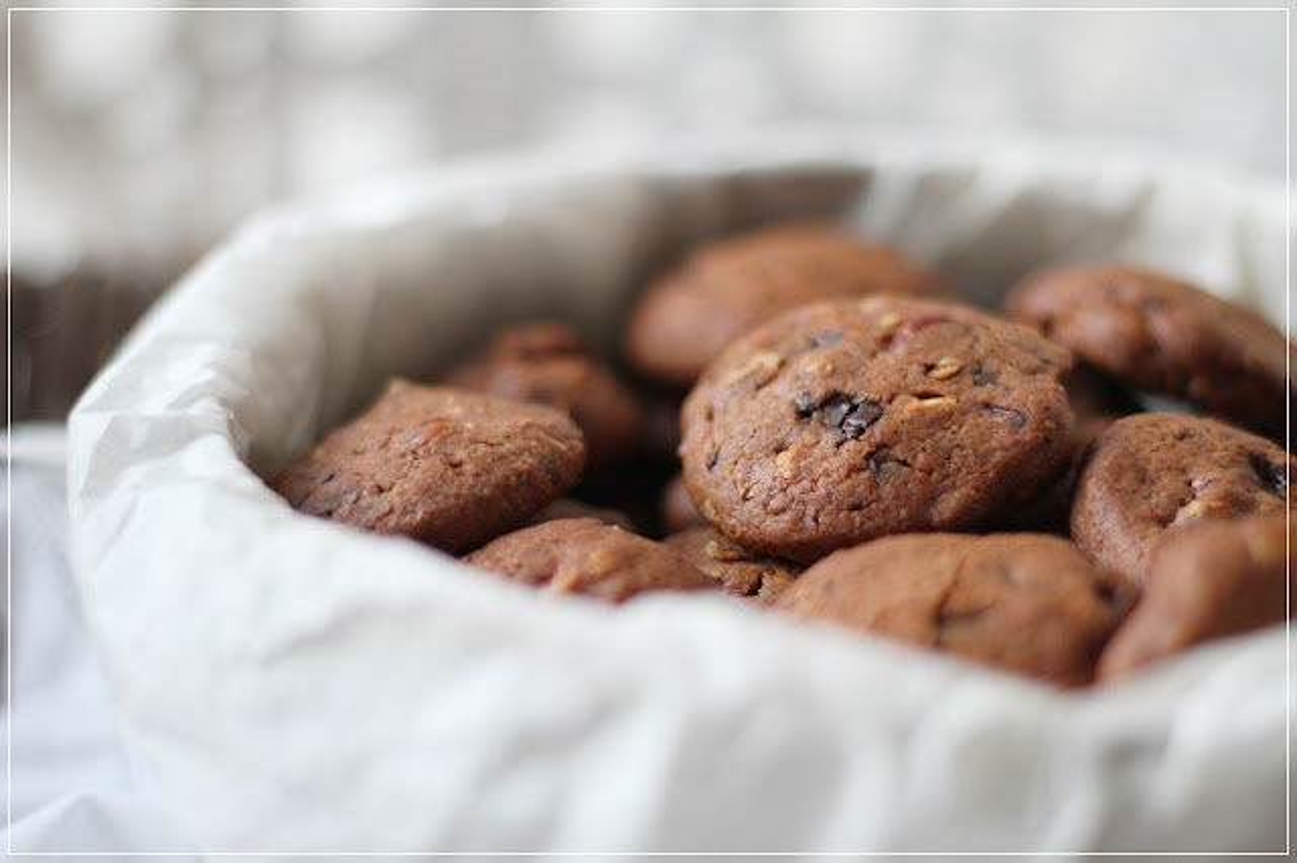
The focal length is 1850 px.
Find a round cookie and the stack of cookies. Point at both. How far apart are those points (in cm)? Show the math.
Round cookie: at (872, 426), depth ≈ 25.5 cm
Stack of cookies: at (862, 452), depth ≈ 25.2 cm
Gap in the image plane ≈ 0.4 cm
Depth gap = 25.5 − 25.2 = 0.3 cm
Distance = √(gap in the image plane² + depth gap²) = √(0.4² + 0.3²) = 0.5 cm
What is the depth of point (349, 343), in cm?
30.8
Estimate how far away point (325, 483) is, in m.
0.260
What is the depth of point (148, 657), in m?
0.219
